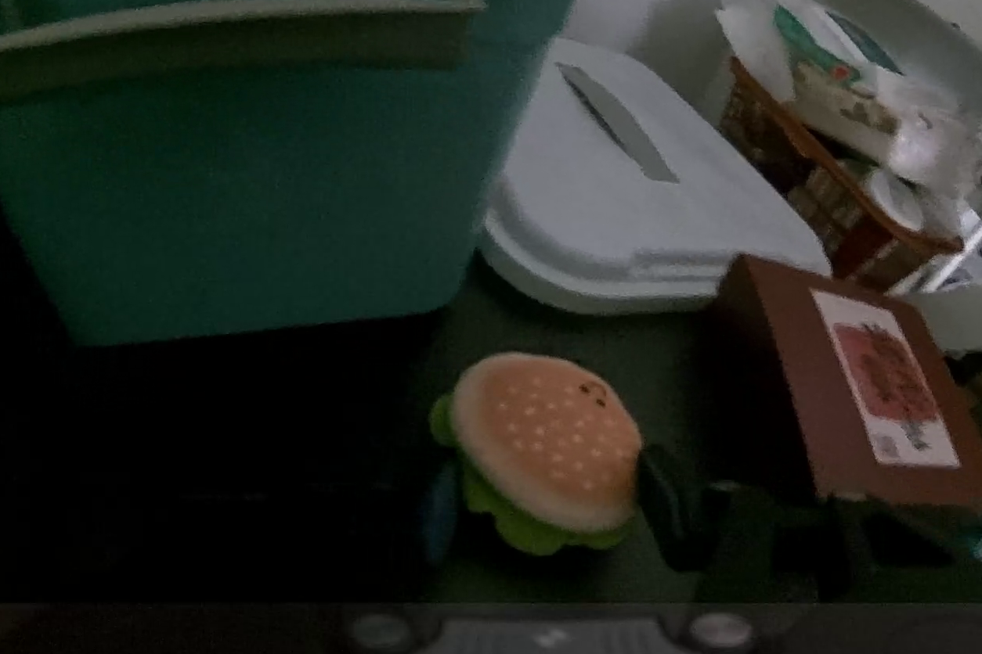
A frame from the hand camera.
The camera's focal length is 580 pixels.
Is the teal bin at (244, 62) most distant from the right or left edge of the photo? right
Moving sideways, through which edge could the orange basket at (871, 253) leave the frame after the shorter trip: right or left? right
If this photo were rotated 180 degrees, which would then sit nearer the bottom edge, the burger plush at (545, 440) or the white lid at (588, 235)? the white lid
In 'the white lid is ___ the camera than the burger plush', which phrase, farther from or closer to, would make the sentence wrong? closer to
